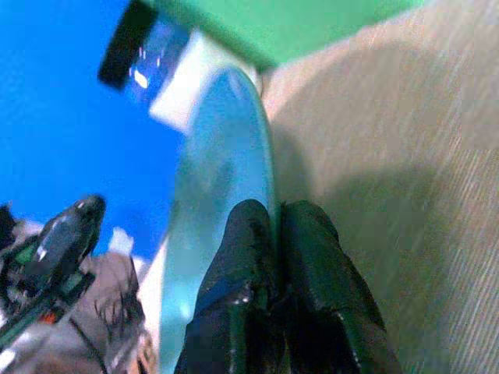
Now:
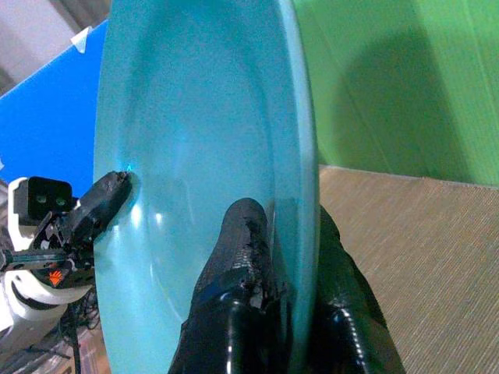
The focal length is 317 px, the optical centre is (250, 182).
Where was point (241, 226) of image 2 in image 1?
on the gripper
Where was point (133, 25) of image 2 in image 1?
out of view
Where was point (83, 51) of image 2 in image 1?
out of view
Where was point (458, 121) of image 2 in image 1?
out of view
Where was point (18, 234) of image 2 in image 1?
out of view
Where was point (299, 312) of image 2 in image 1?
moved
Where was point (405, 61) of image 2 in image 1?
out of view
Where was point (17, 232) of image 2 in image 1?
out of view
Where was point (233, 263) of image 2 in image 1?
on the gripper
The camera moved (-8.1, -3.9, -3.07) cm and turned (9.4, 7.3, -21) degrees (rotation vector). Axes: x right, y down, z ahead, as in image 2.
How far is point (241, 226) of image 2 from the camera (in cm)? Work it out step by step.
In image 1: it moves with the camera, so can't triangulate
Depth by eye: about 7.6 cm
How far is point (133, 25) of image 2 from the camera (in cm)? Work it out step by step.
In image 1: out of view, so can't triangulate
Depth by eye: about 15.6 cm
